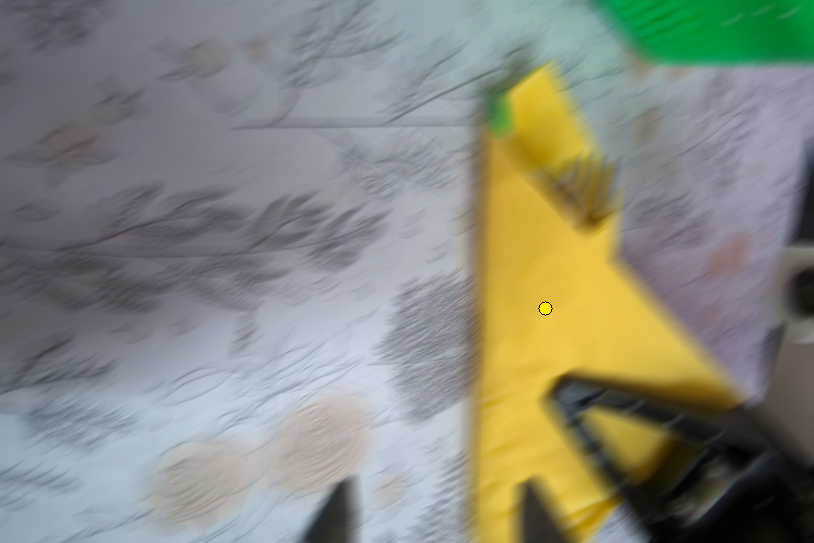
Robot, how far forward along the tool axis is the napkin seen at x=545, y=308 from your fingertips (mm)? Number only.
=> 85
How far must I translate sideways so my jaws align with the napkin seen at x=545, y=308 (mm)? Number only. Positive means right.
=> 46
